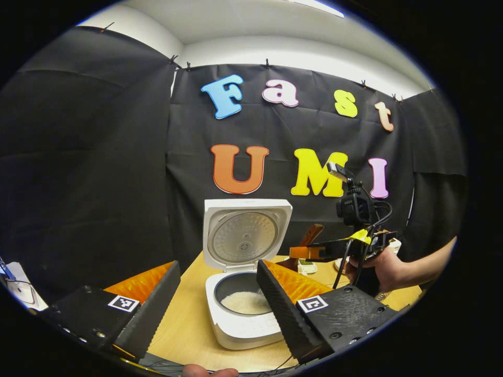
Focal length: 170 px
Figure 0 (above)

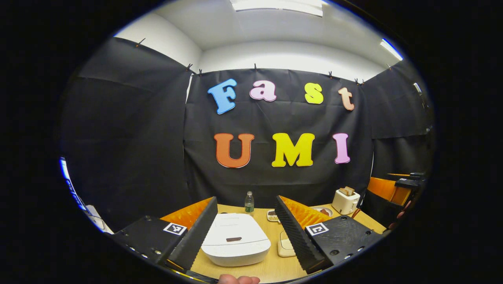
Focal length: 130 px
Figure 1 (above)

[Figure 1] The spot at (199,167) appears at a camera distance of 36 inches.
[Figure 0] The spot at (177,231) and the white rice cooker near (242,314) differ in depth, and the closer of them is the white rice cooker near (242,314).
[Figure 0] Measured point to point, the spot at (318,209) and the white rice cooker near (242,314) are 30 inches apart.
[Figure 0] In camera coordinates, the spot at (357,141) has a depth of 33 inches.
